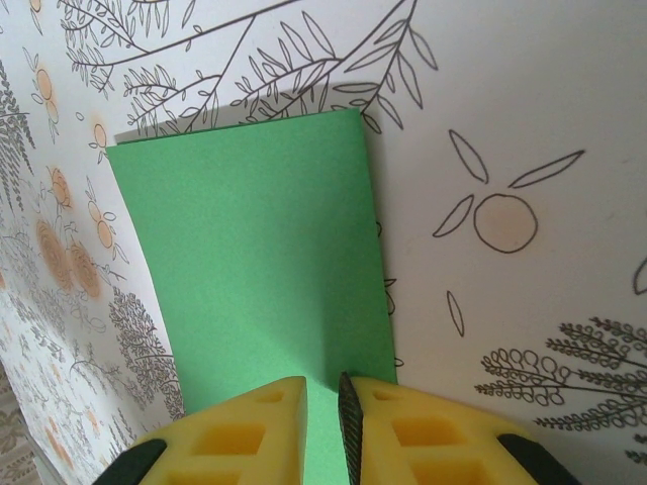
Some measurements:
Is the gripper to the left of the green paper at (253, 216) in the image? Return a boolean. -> False
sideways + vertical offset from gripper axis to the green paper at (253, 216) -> 0.018 meters to the left and 0.038 meters up.
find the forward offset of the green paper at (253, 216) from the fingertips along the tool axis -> 0.017 meters.
